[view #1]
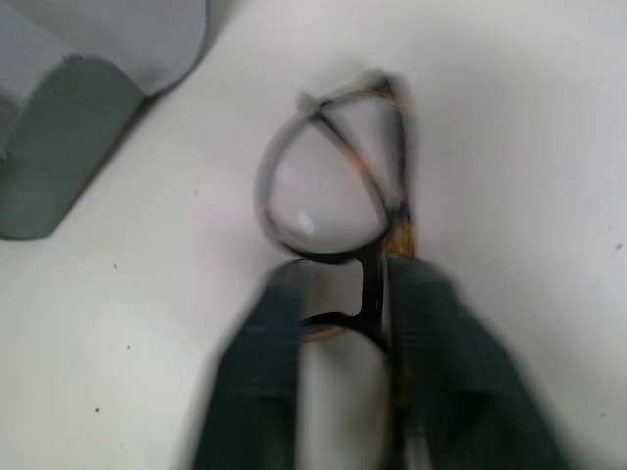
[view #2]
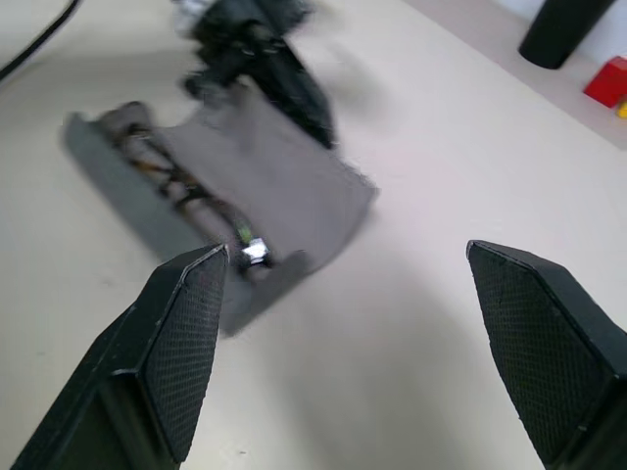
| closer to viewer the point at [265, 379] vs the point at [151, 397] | The point at [151, 397] |
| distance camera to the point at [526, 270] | 7.5 cm |
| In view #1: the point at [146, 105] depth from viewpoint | 14.0 cm |
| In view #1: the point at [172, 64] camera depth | 13.9 cm |
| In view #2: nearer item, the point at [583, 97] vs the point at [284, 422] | The point at [284, 422] |
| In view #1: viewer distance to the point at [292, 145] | 11.9 cm |
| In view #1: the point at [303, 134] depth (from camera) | 11.8 cm |
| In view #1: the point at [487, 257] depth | 9.7 cm |
